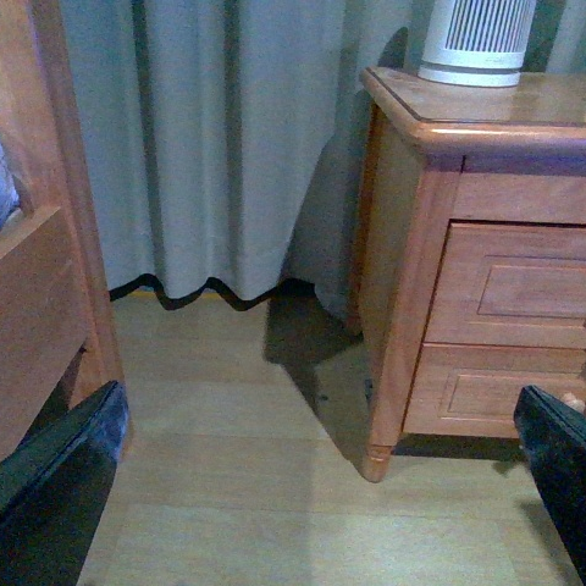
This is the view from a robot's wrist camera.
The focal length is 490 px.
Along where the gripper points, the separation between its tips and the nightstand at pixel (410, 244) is 36 cm.
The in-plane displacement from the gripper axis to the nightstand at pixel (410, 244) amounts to 12 cm to the right and 12 cm down.
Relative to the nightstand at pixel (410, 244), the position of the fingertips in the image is lower.
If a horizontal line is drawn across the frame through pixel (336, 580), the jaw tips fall above it.
